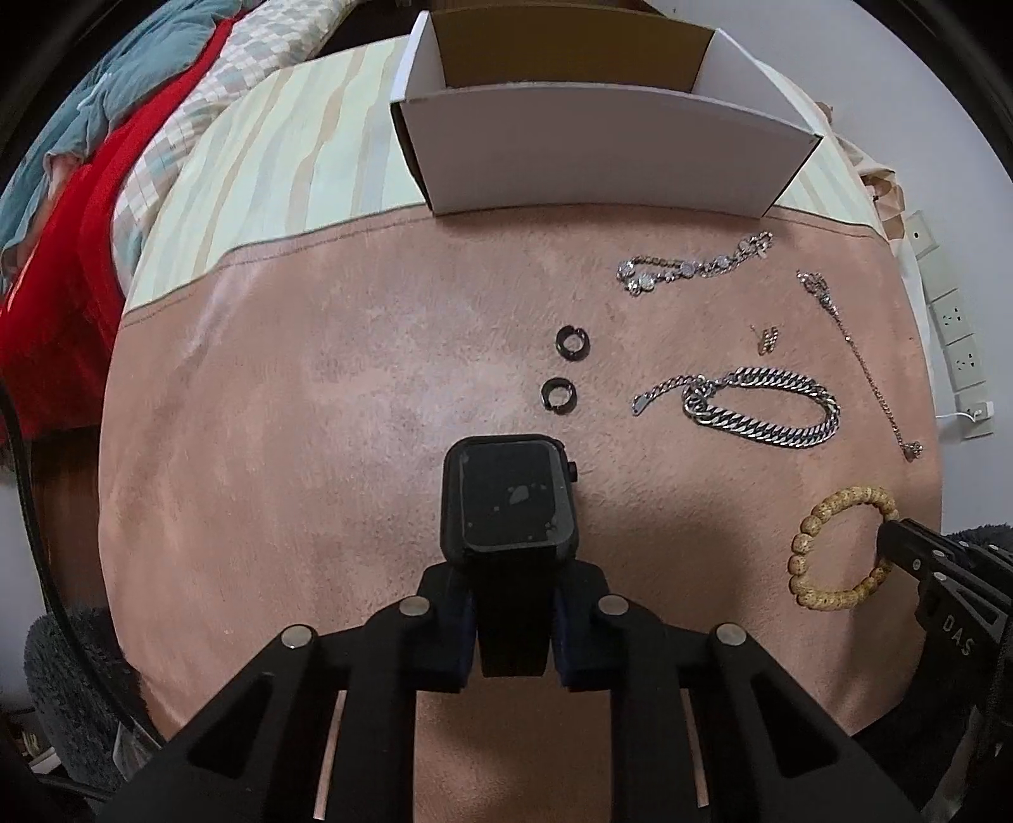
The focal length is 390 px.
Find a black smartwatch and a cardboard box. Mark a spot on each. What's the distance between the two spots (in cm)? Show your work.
Black smartwatch: pixel (508, 515), depth ≈ 9.2 cm
Cardboard box: pixel (515, 104), depth ≈ 10.3 cm
Offset across the image ≈ 13.8 cm
Depth offset = 10.3 - 9.2 = 1.1 cm
Straight-line distance = sqrt(offset across the image^2 + depth offset^2) = sqrt(13.8^2 + 1.1^2) = 13.8 cm
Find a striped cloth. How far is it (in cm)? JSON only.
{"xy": [308, 152], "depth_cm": 17.8}
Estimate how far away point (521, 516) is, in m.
0.091
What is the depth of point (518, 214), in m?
0.161
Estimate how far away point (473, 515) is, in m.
0.092
